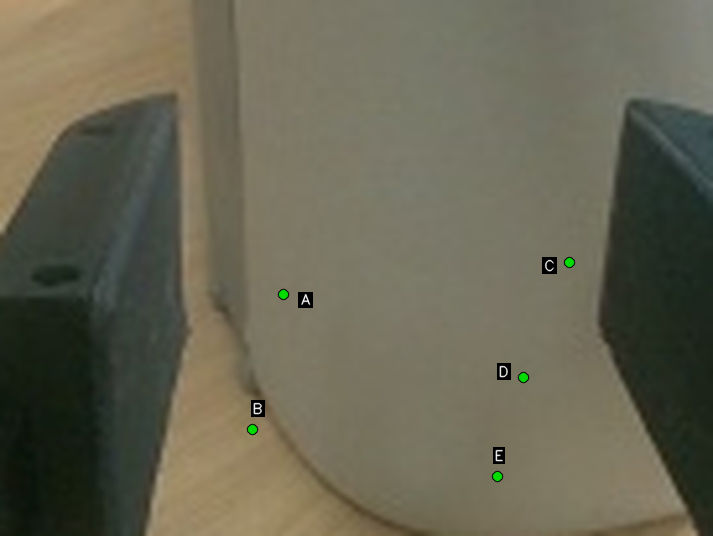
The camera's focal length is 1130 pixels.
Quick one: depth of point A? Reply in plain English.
That's 9 in.
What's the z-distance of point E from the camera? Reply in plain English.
About 10 in.
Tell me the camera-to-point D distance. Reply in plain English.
That's 9 in.
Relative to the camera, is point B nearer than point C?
no
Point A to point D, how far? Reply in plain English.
I'd say 2 in.
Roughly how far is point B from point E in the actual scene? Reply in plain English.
Somewhere around 3 in.
